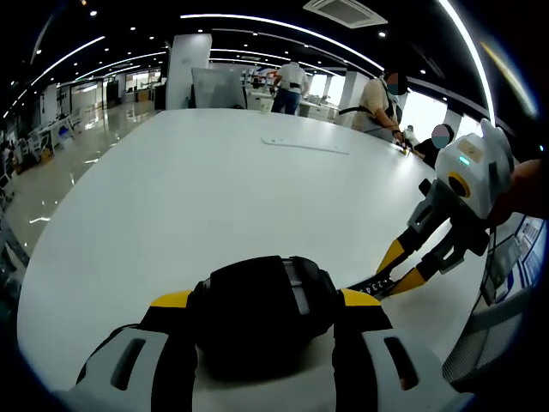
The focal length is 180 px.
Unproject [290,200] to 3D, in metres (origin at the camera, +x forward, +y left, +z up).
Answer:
(0.289, -0.031, 0.013)

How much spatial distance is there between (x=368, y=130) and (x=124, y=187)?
1.612m

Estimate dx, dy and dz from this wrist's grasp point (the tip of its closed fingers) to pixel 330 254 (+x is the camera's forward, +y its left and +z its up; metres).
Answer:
(0.097, -0.071, 0.002)

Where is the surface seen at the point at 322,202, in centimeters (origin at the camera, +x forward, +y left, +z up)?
(30.1, -8.9, 1.0)

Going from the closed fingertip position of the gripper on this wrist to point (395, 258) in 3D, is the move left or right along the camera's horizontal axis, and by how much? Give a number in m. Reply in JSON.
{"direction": "right", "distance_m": 0.135}

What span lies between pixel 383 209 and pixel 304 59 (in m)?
6.735

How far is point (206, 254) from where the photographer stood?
0.184 m

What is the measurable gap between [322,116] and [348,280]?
3.847 m

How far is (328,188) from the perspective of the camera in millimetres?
348

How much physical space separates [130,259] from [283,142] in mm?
499

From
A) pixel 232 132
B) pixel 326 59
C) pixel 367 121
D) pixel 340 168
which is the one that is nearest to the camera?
pixel 340 168

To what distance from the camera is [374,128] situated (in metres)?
1.231

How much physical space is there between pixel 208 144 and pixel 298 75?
8.349 ft

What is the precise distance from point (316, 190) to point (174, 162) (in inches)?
11.47

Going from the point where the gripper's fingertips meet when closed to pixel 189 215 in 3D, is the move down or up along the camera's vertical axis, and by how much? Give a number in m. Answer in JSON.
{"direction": "up", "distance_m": 0.050}

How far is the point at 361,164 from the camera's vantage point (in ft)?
1.748

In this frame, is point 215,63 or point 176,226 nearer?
point 176,226

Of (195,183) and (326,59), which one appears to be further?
(326,59)

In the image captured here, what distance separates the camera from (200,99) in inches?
34.11

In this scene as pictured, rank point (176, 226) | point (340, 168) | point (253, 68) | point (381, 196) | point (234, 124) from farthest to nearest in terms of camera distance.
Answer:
point (253, 68) → point (234, 124) → point (340, 168) → point (381, 196) → point (176, 226)

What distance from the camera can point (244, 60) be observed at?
15.678 feet

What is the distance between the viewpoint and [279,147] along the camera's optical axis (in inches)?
19.24

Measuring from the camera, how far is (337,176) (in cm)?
40.6

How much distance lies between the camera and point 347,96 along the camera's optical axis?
186.64 inches

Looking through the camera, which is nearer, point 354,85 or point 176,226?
point 176,226

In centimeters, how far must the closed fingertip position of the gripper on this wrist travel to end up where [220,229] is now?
12.5

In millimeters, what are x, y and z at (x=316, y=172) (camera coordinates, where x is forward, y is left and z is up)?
(397, -102, 83)
